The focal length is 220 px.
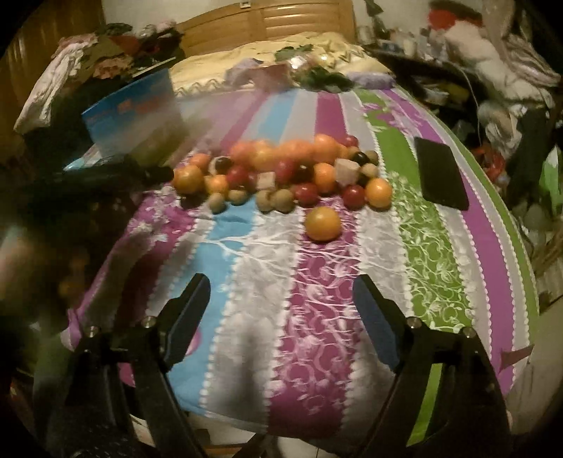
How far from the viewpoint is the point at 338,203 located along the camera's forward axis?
254 mm

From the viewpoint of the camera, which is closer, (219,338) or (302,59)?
(219,338)

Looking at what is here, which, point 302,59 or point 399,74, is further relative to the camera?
point 399,74

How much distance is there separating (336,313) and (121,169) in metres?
0.210

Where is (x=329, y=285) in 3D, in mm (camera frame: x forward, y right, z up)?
(185, 47, -55)

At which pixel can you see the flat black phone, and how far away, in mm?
(442, 173), 244 mm

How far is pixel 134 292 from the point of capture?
0.647ft

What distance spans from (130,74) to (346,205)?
5.957 feet

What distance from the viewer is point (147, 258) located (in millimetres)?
231

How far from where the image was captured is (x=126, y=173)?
0.138m

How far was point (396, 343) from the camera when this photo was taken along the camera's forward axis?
0.202 ft

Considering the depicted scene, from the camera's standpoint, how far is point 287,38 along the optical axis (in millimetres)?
987

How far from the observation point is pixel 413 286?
0.545 ft

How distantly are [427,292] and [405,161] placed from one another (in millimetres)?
211

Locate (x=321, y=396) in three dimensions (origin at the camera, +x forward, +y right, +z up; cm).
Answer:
(12.1, 3.2, -12.8)

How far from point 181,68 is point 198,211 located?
4.448 feet

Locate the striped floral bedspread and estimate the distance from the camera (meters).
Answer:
(317, 317), 0.165 meters

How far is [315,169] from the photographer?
25.4 centimetres

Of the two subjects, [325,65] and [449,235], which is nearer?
[449,235]
